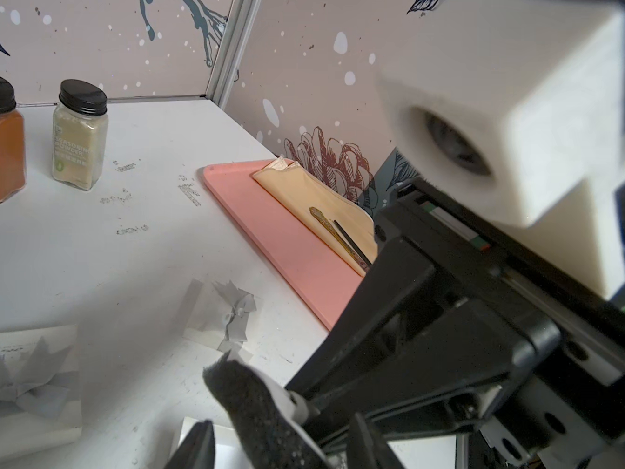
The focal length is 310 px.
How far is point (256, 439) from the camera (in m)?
0.087
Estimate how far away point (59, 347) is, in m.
0.229
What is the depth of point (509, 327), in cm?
9.0
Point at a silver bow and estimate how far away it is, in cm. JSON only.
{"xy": [241, 301], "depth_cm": 35.3}
